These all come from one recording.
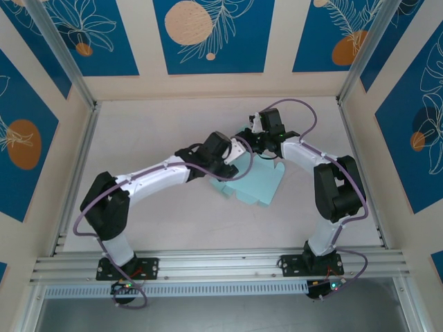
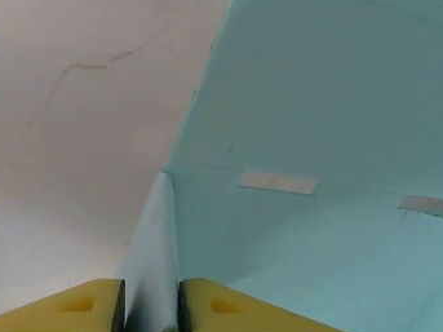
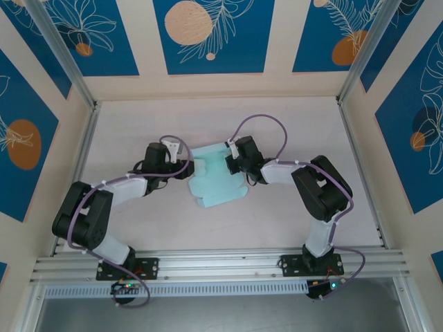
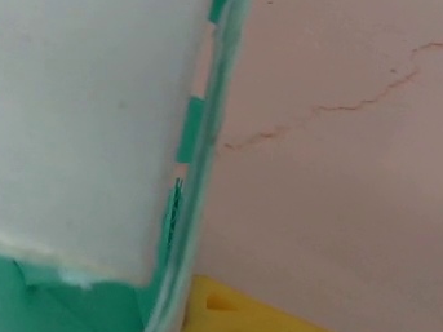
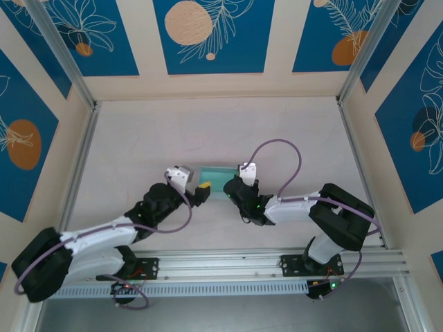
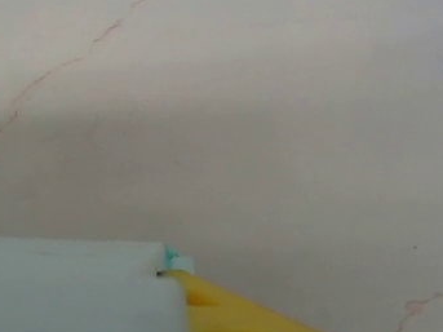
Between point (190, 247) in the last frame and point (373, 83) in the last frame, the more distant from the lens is point (373, 83) in the last frame.
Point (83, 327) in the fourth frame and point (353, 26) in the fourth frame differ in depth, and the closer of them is point (83, 327) in the fourth frame.
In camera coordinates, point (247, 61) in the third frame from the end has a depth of 15.2 cm.
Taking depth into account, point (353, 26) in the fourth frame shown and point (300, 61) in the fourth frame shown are 2.0 cm apart.
